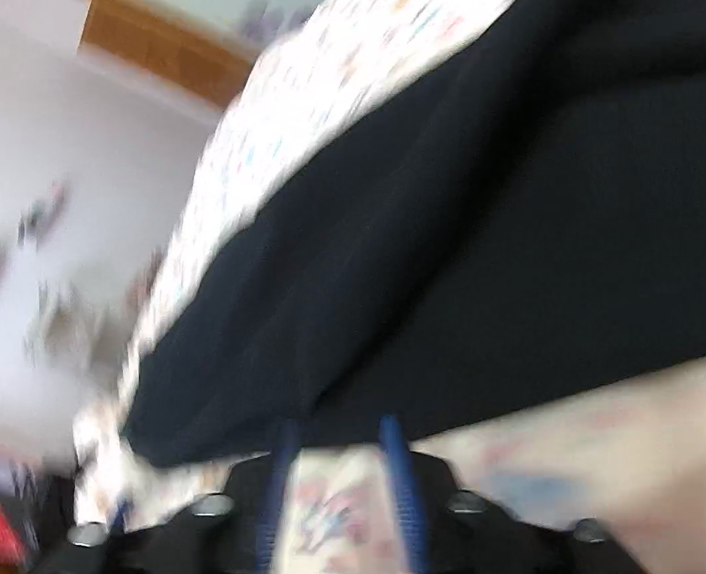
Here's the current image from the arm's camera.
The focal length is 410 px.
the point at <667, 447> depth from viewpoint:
6.1 cm.
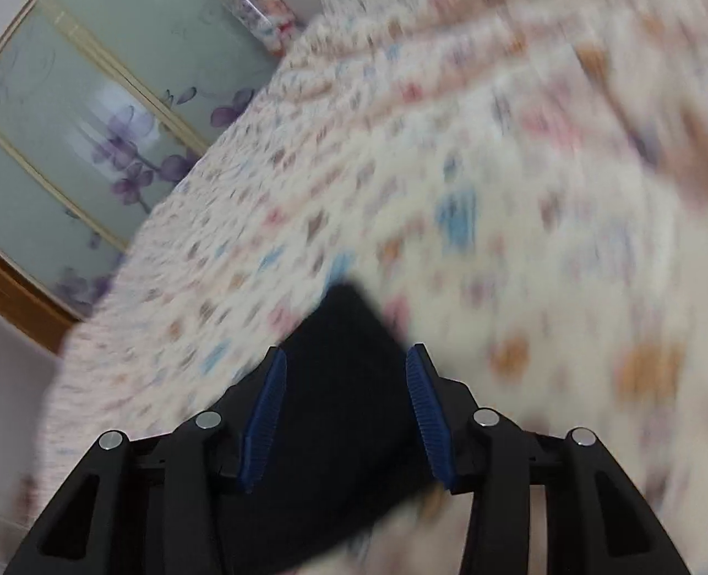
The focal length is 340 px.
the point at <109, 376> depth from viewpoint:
54.1 cm.
